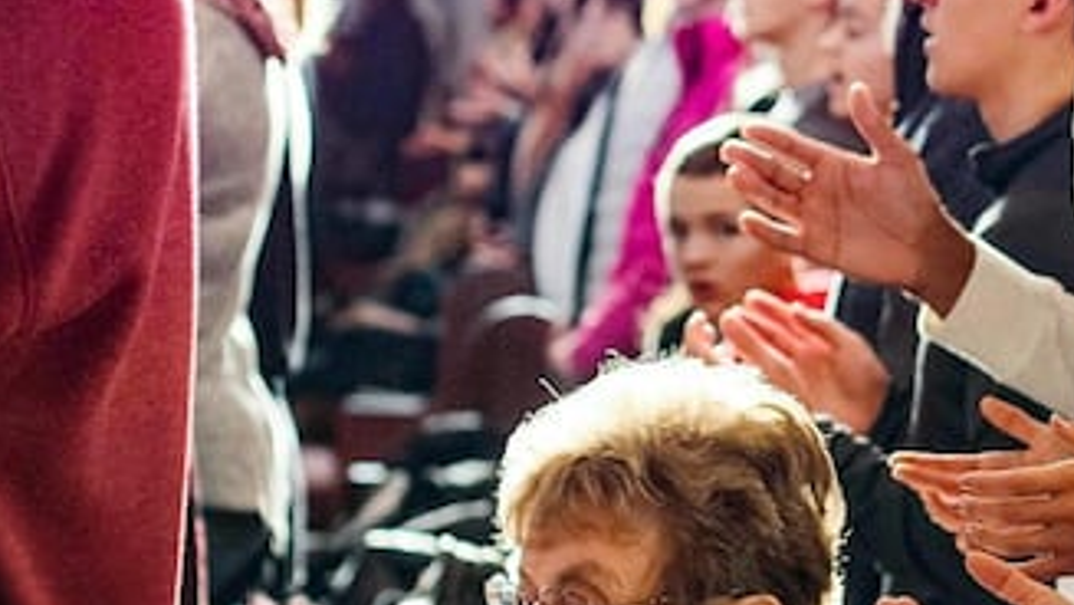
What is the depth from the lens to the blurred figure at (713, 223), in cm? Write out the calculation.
Edge pixels: (763, 117), (644, 354)
Real size across the view ≈ 32.0 cm
Apparent size = √((763 - 644)² + (354 - 117)²) = 265 px
Focal length ≈ 3510 px
Depth = focal length × real size / apparent size = 3510 × 32.0 / 265 = 423.8 cm
